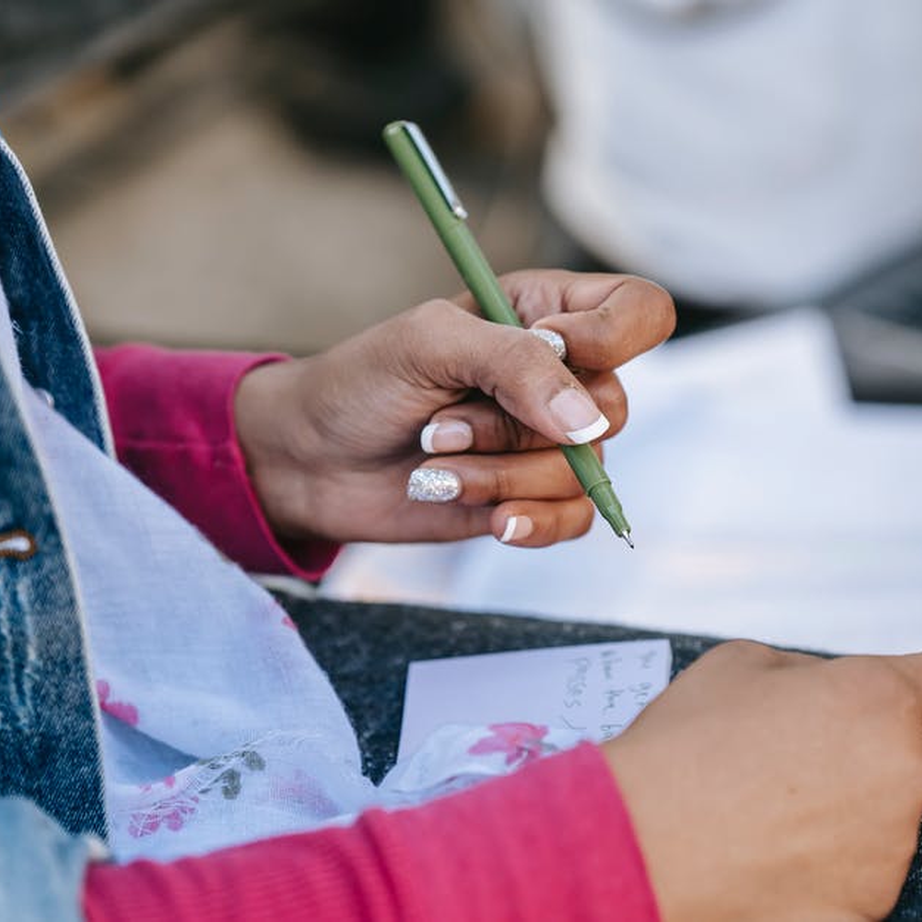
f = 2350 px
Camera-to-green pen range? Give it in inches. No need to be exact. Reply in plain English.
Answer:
It's 26 inches away.
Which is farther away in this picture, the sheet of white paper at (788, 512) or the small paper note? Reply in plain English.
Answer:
I'd go with the sheet of white paper.
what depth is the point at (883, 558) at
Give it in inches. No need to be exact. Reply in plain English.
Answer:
Its depth is about 34 inches.
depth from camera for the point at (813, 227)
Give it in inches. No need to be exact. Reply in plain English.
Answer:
About 44 inches.
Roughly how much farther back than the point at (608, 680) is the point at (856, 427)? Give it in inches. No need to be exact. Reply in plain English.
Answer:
I'd say 13 inches.
